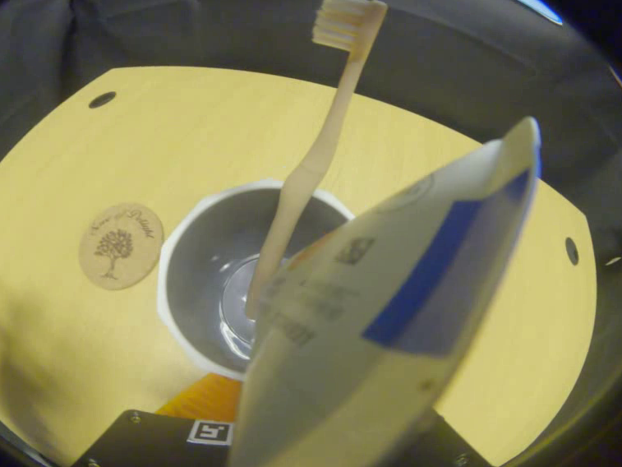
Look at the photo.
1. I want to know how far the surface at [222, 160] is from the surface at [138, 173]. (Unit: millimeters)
100 millimeters
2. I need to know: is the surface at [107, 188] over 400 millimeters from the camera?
nope
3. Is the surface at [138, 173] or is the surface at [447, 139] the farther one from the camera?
the surface at [447, 139]
